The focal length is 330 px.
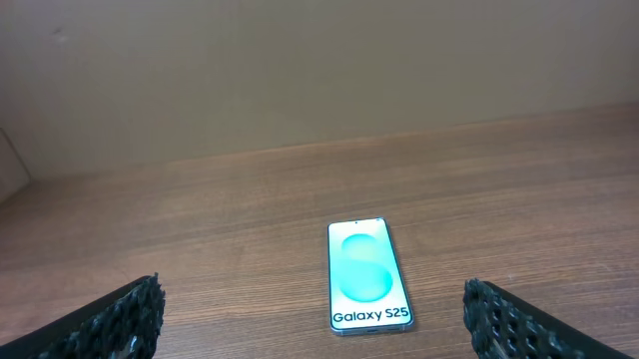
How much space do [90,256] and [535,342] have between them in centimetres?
46.8

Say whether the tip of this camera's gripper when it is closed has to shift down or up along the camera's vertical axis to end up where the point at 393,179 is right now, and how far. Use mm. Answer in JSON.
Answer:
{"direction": "up", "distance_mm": 35}

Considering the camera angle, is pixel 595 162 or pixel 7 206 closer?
pixel 595 162

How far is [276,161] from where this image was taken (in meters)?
0.571

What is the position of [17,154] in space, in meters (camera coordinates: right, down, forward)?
(-0.566, -0.050, 0.598)

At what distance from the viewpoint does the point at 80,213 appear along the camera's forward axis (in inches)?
19.19

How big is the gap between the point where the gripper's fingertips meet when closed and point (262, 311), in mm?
227

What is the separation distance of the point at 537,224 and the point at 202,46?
54.0cm

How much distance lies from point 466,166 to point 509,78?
9.14 inches

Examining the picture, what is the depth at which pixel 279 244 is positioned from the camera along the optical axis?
1.235ft

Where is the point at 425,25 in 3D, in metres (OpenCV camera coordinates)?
(0.175, -0.258, 0.533)

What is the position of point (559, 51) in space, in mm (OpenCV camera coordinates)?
(425, -230, 568)

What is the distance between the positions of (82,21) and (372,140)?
0.512 metres

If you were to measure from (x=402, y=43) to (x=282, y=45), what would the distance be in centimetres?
20.3

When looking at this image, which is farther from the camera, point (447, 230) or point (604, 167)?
point (604, 167)

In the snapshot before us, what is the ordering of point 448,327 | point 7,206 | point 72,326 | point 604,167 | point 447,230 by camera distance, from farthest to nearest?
point 7,206
point 604,167
point 447,230
point 448,327
point 72,326

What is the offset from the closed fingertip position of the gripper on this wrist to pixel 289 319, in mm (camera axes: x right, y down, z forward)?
(-27, 90, 192)

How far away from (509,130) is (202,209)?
53.9 centimetres

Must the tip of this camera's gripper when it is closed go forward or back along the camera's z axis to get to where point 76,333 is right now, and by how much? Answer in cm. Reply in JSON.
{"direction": "back", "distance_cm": 3.3}

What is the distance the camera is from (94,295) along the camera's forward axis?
13.30 inches

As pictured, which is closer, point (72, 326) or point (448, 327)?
point (72, 326)

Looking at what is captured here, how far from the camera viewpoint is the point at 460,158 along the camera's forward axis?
50.8 cm

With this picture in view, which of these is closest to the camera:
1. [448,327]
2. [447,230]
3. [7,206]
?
[448,327]

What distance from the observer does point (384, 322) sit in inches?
10.52

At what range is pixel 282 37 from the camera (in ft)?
1.735

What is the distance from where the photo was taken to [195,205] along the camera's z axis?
472mm

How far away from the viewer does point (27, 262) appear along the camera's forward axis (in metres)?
0.400
